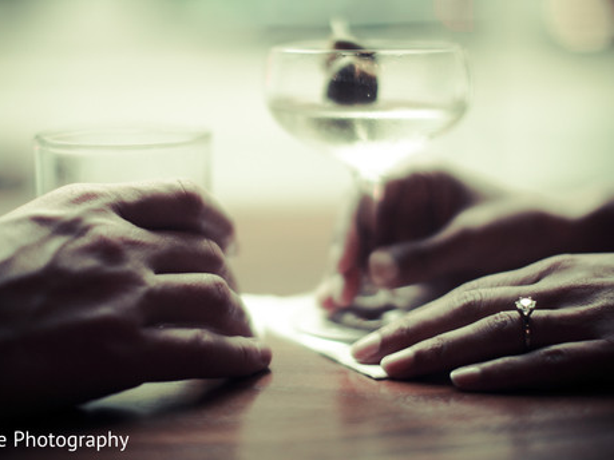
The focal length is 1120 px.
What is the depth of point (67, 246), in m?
0.45
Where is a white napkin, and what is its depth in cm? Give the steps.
Pixel: (304, 326)
Edges: (244, 294), (385, 375)
Span in pixels = sqrt((385 - 244)^2 + (375 - 294)^2) = 163 px
Actual span: about 7.8 cm
Depth = focal length * actual span / span in pixels = 1120 * 7.8 / 163 = 53.6 cm
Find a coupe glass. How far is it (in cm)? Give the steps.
Pixel: (367, 121)
Edges: (367, 43), (367, 326)
Span in pixels = 326 - 43 = 283 px
Actual span: about 13.5 cm
Depth = focal length * actual span / span in pixels = 1120 * 13.5 / 283 = 53.4 cm
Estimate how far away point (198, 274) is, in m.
0.47
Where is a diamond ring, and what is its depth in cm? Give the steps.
Pixel: (525, 314)
Edges: (525, 297), (527, 349)
Span in pixels = sqrt((527 - 525)^2 + (349 - 297)^2) = 52 px
Actual span: about 2.2 cm
Depth = focal length * actual span / span in pixels = 1120 * 2.2 / 52 = 47.4 cm
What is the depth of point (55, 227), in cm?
45.6
